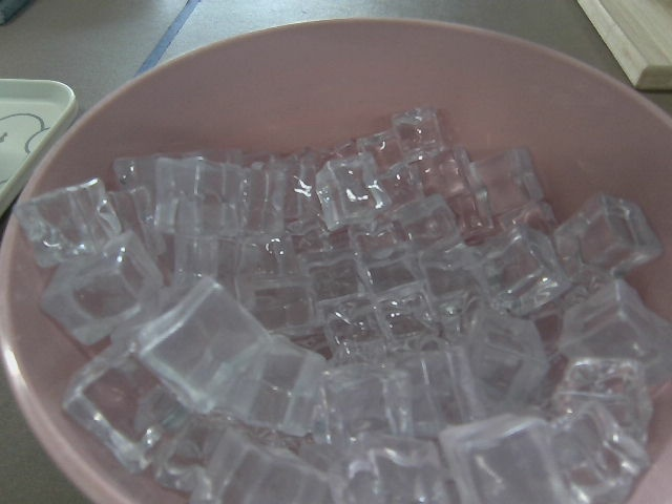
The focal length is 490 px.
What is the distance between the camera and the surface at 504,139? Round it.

I'd estimate 0.21 meters.

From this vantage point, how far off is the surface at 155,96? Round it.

It's 0.19 meters away.

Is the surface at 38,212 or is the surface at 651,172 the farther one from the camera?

The surface at 651,172 is further away.

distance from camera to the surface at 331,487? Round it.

I'd say 0.09 meters.

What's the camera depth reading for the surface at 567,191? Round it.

Depth: 0.20 meters.

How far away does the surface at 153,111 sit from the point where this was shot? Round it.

0.19 meters.

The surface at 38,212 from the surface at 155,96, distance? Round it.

Just about 0.07 meters.

